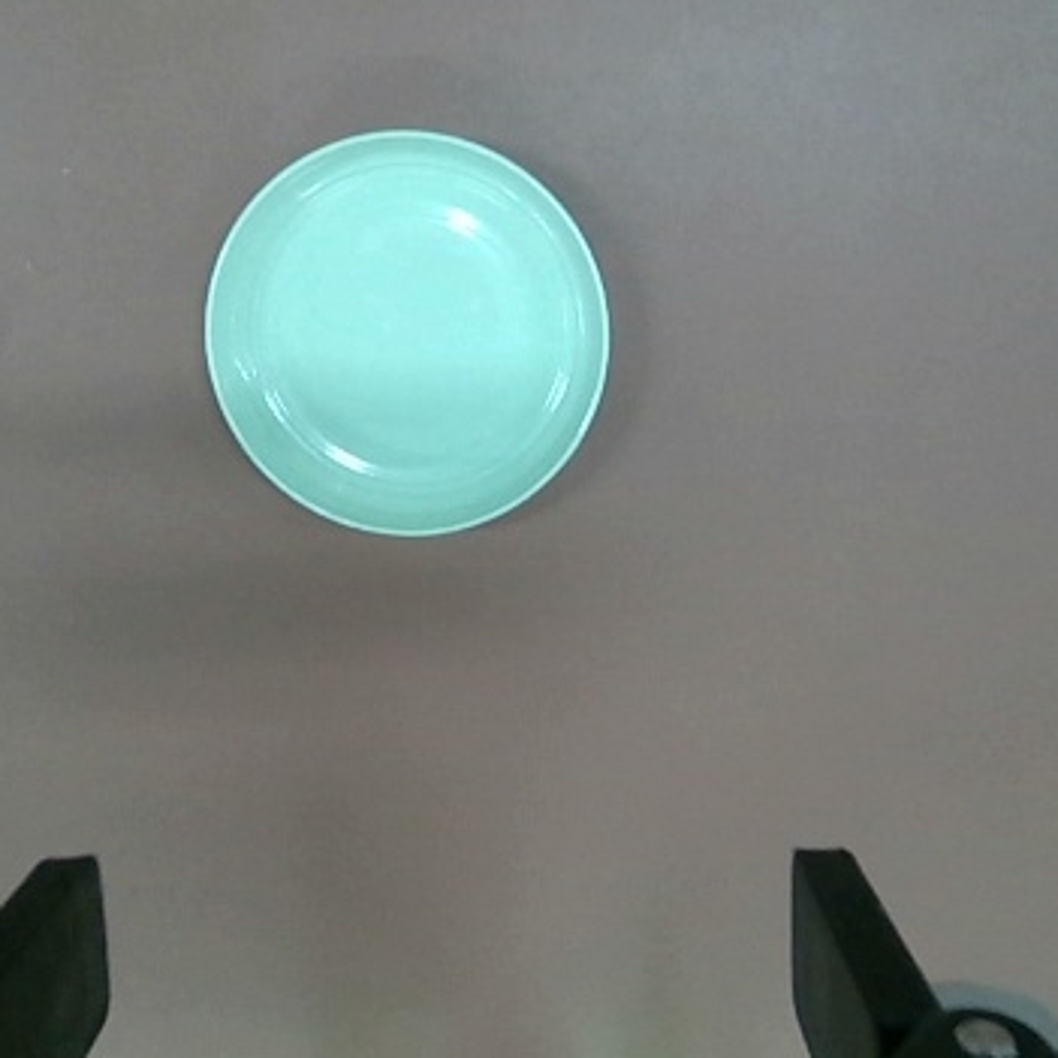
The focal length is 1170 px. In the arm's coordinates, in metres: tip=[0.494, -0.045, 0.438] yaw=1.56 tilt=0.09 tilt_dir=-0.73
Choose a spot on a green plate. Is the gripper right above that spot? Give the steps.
Green plate: pixel (408, 336)
Where the gripper would land: (547, 407)
Gap right in the picture ≈ -0.070 m
Gap up in the picture ≈ 0.036 m
Picture right, in the arm's axes = (cos(yaw), sin(yaw)) = (cos(1.56), sin(1.56)) = (0.011, 1.000)
Picture up, in the arm's axes = (-sin(yaw), cos(yaw)) = (-1.000, 0.011)
Move = gap right · picture right + gap up · picture up = -0.070 · (0.011, 1.000) + 0.036 · (-1.000, 0.011) = (-0.037, -0.070) m
New position = tip + move = (0.494, -0.045) + (-0.037, -0.070) = (0.457, -0.115) m
Length of the move = √((-0.037)² + (-0.070)²) = 0.079 m
Lined up (within 0.02 m)? 0.079 ≥ 0.02, so no
